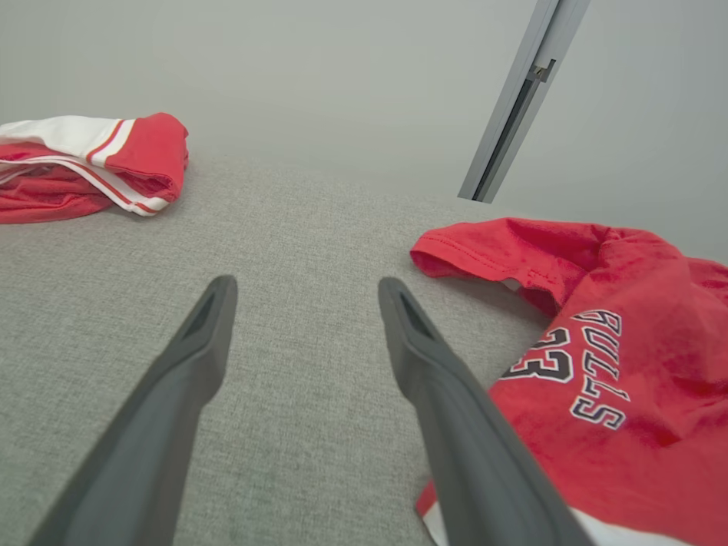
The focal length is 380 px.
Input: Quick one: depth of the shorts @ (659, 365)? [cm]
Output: 20.6 cm
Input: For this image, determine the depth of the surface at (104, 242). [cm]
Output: 22.6 cm
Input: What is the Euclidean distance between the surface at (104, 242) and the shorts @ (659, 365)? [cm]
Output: 32.6 cm
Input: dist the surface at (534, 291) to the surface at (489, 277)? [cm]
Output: 4.0 cm
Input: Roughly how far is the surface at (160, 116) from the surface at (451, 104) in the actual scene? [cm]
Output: 48.8 cm
